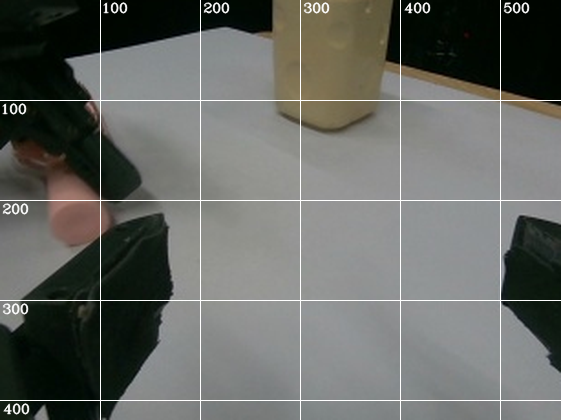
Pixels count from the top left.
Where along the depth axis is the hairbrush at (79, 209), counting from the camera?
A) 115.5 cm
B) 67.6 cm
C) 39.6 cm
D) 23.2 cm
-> D)
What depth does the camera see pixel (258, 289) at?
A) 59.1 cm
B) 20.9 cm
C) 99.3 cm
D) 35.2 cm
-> B)
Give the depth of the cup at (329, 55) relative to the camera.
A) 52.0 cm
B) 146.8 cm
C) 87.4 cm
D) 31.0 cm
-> D)
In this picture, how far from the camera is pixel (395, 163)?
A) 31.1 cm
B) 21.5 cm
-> A)
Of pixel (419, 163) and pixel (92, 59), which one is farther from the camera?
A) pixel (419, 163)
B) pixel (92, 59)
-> B)
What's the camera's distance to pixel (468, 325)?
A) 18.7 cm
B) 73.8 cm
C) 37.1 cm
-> A)
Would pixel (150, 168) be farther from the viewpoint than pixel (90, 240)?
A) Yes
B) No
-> A)
